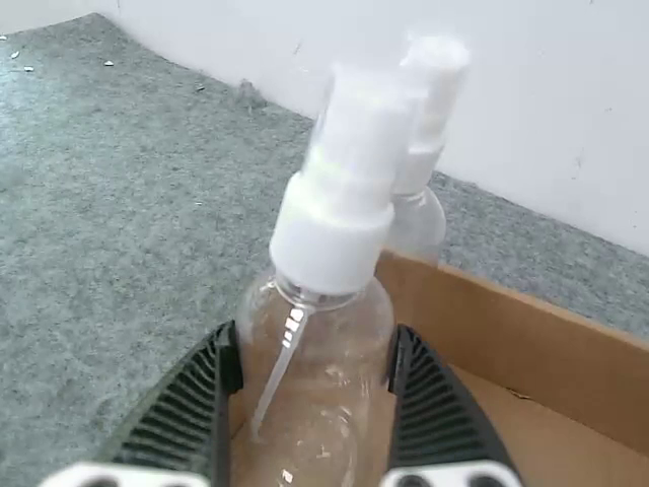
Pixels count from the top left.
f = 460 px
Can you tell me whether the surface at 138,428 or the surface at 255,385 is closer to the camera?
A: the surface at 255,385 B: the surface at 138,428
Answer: B
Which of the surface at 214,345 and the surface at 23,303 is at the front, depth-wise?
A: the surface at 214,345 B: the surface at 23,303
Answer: A
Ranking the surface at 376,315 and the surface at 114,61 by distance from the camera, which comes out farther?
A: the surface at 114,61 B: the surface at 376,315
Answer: A
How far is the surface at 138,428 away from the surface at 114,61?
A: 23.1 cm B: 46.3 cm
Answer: B
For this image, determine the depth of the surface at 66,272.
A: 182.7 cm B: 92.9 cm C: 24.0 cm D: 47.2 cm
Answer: C
